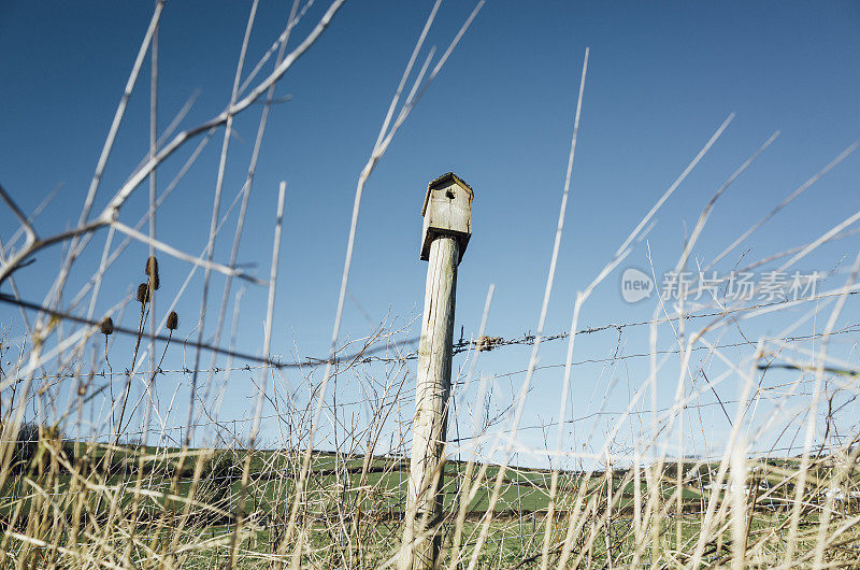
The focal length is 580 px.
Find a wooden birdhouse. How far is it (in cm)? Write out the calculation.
Position in the image: (446, 212)
Edges: (428, 259), (454, 173)
Size in pixels = √((454 − 428)² + (259 − 173)²) = 90 px
Actual size ≈ 27.0 cm
Distance from the camera = focal length × actual size ÷ size in pixels = 580 × 27.0 ÷ 90 = 174.0 cm
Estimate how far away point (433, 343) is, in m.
1.552
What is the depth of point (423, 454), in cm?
140.6
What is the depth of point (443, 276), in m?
1.641
